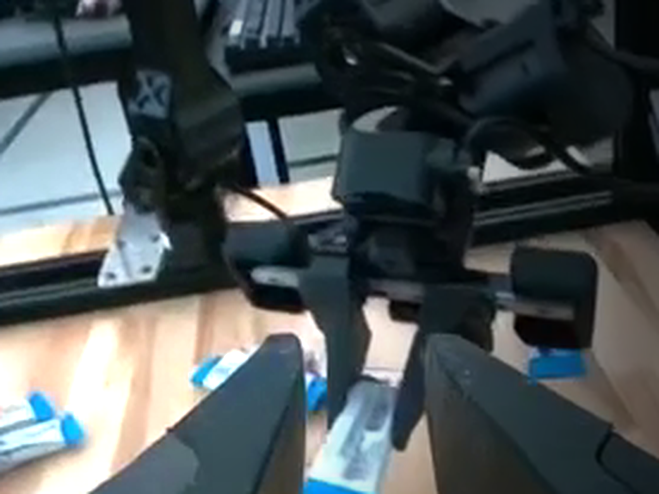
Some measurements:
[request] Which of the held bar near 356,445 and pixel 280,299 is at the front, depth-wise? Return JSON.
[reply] {"answer": "held bar near 356,445"}
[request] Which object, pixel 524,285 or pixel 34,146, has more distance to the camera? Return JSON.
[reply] {"answer": "pixel 34,146"}
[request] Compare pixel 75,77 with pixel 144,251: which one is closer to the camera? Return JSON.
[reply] {"answer": "pixel 144,251"}
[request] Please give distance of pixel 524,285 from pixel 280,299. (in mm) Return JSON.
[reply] {"answer_mm": 145}
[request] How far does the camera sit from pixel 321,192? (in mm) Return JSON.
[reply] {"answer_mm": 749}
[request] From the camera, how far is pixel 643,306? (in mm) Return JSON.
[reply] {"answer_mm": 532}
